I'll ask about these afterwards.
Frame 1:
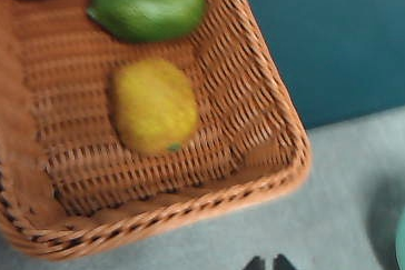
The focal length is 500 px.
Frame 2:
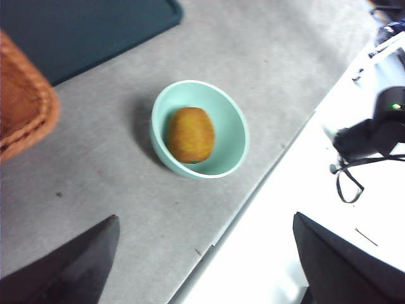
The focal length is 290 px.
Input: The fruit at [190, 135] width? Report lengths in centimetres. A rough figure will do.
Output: Around 6cm, I'd say.
